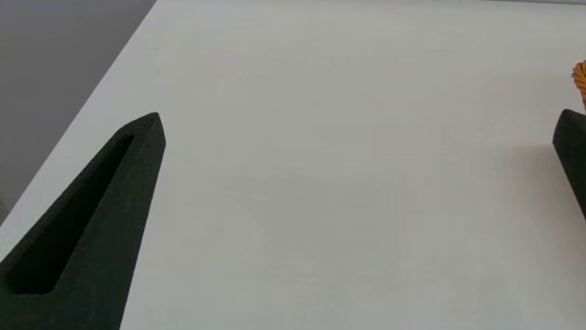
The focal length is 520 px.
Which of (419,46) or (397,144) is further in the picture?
(419,46)

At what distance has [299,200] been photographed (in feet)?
1.355

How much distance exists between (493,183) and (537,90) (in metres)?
0.171

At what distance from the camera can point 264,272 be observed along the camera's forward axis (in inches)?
14.20

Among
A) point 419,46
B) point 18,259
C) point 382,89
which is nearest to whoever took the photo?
point 18,259

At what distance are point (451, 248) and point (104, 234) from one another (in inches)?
12.85

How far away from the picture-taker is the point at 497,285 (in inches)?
13.83

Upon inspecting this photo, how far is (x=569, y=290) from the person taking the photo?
1.140 feet

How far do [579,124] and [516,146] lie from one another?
383mm

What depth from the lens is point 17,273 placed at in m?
0.081

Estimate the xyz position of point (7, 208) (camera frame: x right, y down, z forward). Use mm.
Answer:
(-581, 88, 1107)

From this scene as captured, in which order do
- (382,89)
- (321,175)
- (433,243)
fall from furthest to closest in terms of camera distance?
(382,89), (321,175), (433,243)

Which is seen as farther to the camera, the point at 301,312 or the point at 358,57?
the point at 358,57

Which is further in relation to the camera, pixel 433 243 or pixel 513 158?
pixel 513 158

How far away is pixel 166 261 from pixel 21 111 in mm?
694

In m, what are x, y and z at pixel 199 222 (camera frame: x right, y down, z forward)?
(-0.069, 0.042, 0.396)

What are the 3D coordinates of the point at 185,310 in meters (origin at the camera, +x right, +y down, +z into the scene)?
(-0.067, 0.092, 0.338)

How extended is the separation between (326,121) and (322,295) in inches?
7.65

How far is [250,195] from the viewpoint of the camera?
417mm

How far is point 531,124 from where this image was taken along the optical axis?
491mm

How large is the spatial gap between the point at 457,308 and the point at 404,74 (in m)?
0.295

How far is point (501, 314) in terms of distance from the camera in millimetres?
334

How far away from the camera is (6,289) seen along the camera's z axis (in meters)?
0.077
